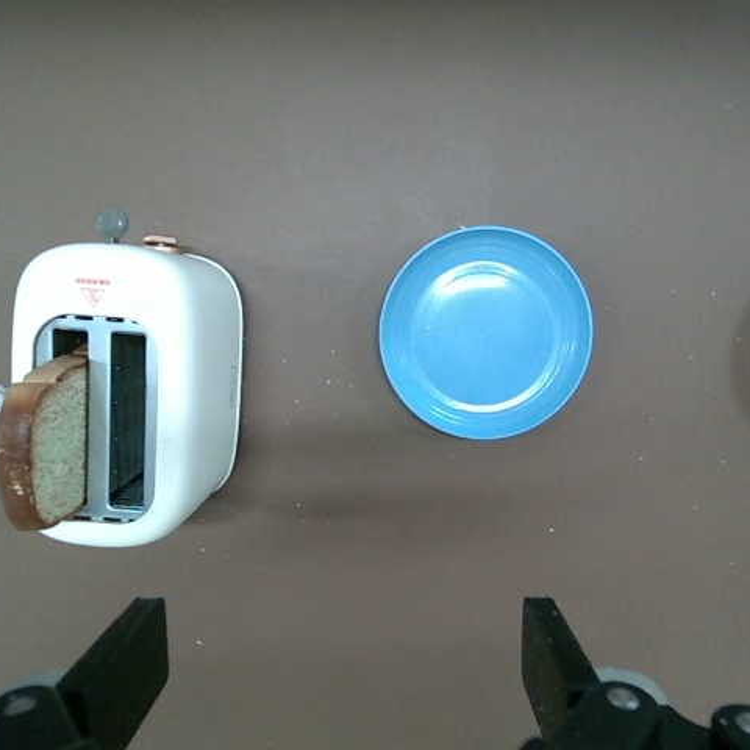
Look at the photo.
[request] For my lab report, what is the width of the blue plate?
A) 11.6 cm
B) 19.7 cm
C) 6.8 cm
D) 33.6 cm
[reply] B
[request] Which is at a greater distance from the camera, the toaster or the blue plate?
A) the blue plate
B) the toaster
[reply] A
